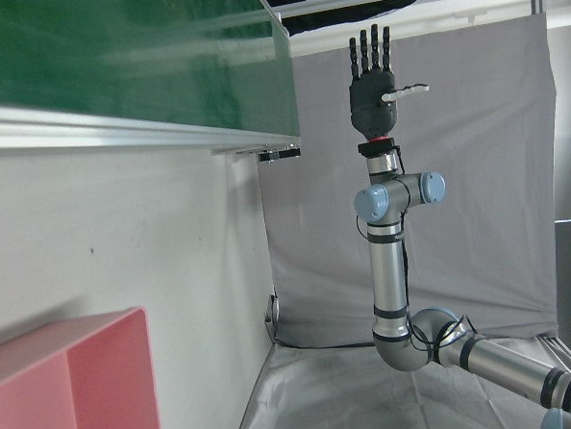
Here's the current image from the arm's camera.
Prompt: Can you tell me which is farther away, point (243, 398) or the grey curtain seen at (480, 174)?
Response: The grey curtain seen at (480, 174).

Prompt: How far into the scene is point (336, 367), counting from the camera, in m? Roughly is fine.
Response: 1.40m.

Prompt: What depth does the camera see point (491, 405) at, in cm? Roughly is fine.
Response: 116cm.

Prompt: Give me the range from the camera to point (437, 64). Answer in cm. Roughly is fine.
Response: 140cm.

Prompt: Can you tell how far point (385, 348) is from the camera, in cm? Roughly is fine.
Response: 106cm.

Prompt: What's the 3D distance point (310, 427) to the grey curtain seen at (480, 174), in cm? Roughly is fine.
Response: 92cm.

